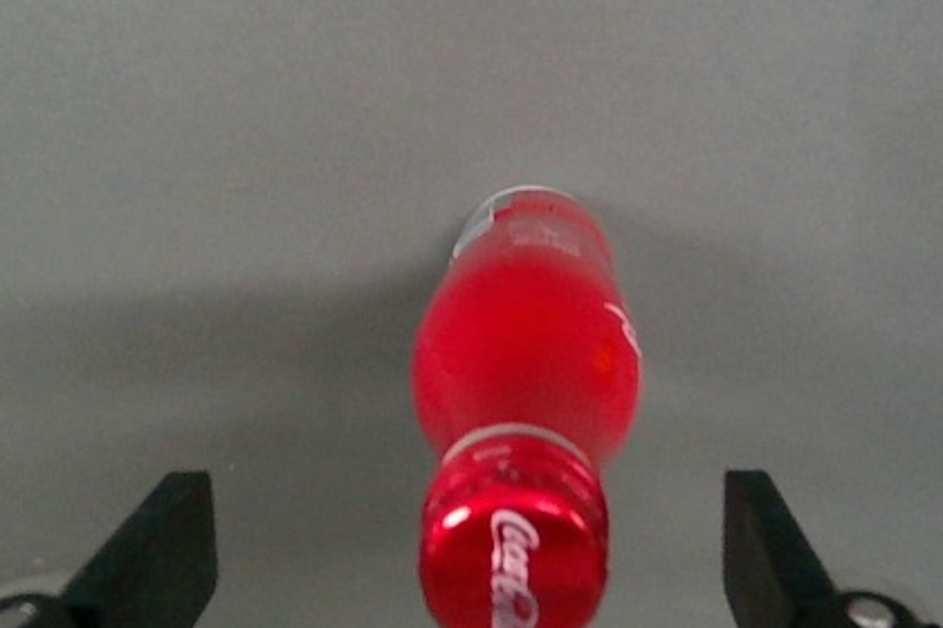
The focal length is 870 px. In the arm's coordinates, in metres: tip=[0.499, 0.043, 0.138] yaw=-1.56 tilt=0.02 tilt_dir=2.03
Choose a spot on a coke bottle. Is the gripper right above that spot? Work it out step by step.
Coke bottle: at (522, 393)
Spot straight below the gripper: (458, 488)
Error right in the image ≈ 0.011 m
Error up in the image ≈ 0.016 m
Image right, in the arm's axes = (cos(yaw), sin(yaw)) = (cos(-1.56), sin(-1.56)) = (0.011, -1.000)
Image up, in the arm's axes = (-sin(yaw), cos(yaw)) = (1.000, 0.011)
Move = error right × image right + error up × image up = 0.011 × (0.011, -1.000) + 0.016 × (1.000, 0.011) = (0.016, -0.011) m
New position = tip + move = (0.499, 0.043) + (0.016, -0.011) = (0.515, 0.032) m
Length of the move = √(0.016² + (-0.011)²) = 0.019 m
Lined up (within 0.02 m)? 0.019 < 0.02, so yes
